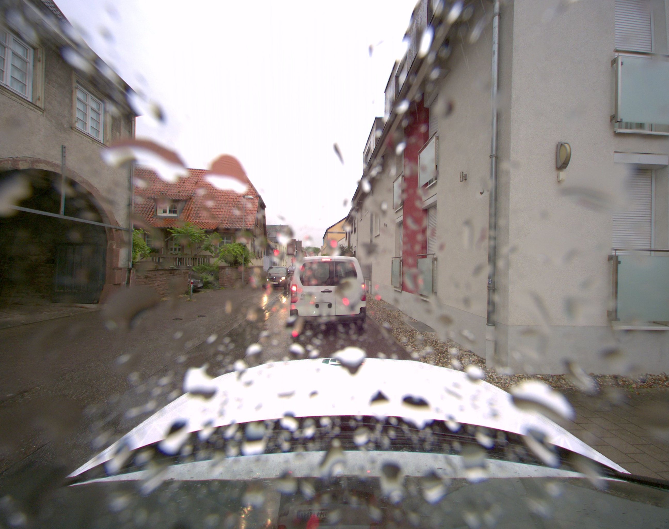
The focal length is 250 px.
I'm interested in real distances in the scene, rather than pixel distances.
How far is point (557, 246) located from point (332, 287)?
13.0ft

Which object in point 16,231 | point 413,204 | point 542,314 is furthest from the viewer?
point 16,231

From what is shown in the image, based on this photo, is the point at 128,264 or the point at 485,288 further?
the point at 128,264

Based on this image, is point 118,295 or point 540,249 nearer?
point 540,249

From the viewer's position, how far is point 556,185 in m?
3.74

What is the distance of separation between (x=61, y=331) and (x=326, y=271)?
5.82 meters

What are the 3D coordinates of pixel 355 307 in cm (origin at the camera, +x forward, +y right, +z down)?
(567, 37, 99)

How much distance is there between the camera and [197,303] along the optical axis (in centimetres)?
984

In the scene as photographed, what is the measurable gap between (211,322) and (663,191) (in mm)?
9433

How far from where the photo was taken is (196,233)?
12.6m

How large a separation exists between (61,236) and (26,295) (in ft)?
7.18

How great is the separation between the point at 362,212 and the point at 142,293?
13.1m

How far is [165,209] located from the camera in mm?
18808

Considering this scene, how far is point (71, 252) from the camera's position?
812 cm

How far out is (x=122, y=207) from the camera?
28.1ft

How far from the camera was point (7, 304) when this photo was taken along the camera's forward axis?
754cm

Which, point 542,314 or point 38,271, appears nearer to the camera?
point 542,314

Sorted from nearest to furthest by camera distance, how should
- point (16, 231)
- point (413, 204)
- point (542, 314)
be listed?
point (542, 314) < point (413, 204) < point (16, 231)

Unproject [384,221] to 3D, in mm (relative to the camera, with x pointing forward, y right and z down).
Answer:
(11074, 2023, -1816)

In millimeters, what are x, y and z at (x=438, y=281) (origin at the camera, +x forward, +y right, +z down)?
(5823, 2315, 429)

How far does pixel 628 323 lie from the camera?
383cm

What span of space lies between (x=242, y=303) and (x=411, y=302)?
667cm

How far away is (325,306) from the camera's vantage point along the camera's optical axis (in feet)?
18.2
